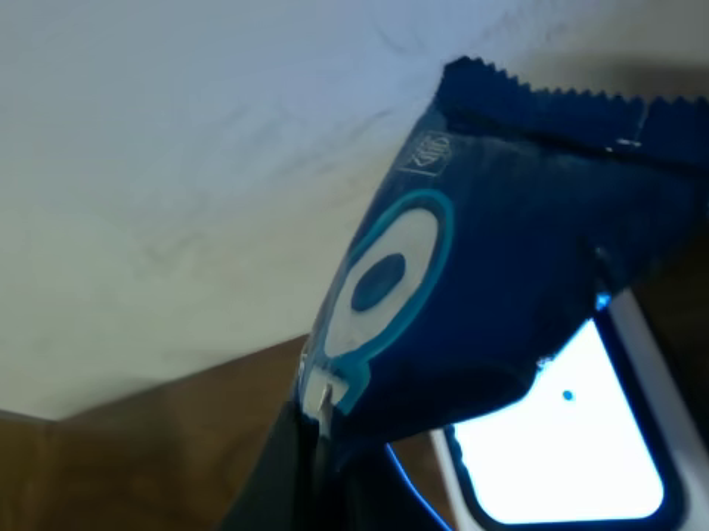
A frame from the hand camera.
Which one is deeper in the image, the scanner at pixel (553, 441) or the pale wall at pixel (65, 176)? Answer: The pale wall is more distant.
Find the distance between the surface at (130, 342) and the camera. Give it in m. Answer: I'd say 0.407 m.
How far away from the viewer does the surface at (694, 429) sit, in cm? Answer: Depth: 14.8 cm.
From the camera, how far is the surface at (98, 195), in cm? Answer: Around 23.2 cm.
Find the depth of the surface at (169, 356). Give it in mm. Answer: I'd say 439 mm.
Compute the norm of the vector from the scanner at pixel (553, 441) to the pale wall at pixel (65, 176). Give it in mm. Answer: About 236 mm apart.
